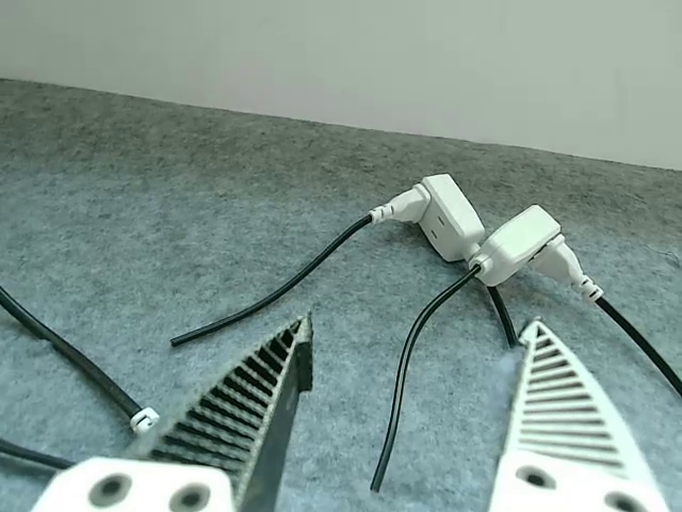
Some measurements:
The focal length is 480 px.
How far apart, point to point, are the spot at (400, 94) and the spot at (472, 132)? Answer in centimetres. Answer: around 7.0 centimeters
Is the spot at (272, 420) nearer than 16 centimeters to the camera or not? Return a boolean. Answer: true
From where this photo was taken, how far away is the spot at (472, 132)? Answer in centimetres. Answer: around 40.2 centimeters
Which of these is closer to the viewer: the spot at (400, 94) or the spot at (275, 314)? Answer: the spot at (275, 314)
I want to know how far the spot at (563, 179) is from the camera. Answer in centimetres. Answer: around 37.7 centimeters
